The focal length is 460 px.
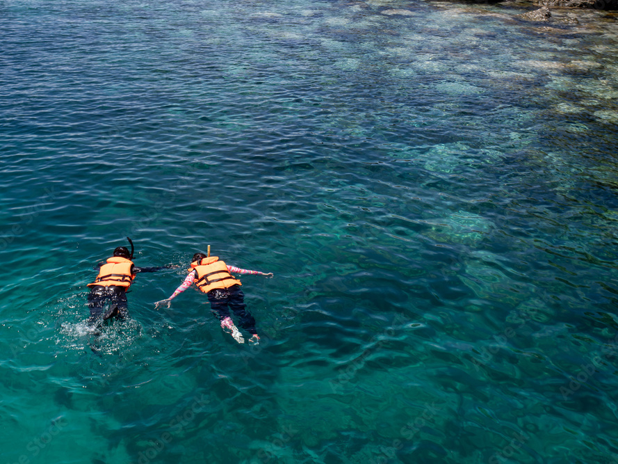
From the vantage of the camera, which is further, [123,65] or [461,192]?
[123,65]

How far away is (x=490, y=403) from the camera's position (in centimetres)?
994

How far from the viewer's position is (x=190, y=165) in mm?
19685

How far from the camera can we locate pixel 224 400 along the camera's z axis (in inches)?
392

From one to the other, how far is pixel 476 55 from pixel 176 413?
1359 inches

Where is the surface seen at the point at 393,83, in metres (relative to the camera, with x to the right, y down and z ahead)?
(5.43, -9.55, 29.50)

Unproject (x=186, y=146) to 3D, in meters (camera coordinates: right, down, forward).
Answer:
(-5.64, -3.95, 21.22)

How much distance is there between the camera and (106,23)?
140 feet

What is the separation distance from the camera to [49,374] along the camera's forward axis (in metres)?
10.4

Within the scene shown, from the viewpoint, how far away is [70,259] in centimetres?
1415

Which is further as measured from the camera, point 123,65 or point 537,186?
point 123,65

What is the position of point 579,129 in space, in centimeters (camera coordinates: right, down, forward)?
(1377, -524, 2317)

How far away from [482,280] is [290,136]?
40.3 ft

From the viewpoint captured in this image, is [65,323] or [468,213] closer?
[65,323]

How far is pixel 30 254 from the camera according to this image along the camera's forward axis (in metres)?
14.3

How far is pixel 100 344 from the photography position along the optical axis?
36.2ft

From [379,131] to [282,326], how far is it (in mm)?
14011

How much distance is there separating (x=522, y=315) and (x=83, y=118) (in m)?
22.5

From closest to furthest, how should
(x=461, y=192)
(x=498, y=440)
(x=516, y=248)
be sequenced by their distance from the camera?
(x=498, y=440) < (x=516, y=248) < (x=461, y=192)

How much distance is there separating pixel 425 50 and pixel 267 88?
1546 cm

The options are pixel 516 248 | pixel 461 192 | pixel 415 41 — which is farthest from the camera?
pixel 415 41

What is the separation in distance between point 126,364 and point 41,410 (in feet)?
5.98

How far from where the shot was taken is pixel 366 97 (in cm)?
2701
